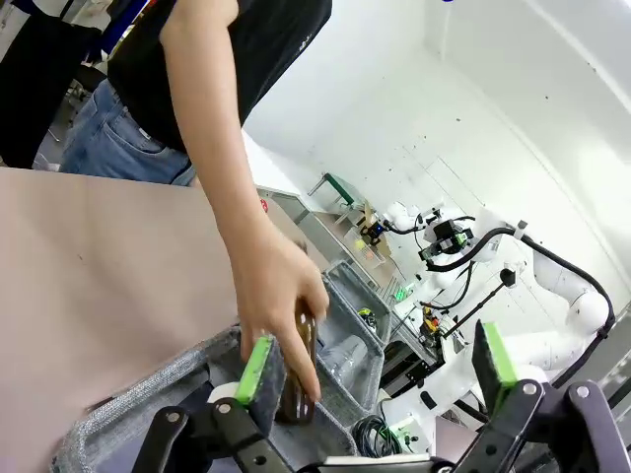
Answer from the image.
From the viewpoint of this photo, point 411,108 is 3.14 metres away.
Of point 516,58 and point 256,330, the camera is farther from point 516,58.
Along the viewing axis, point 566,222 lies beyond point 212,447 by 2.69 metres.
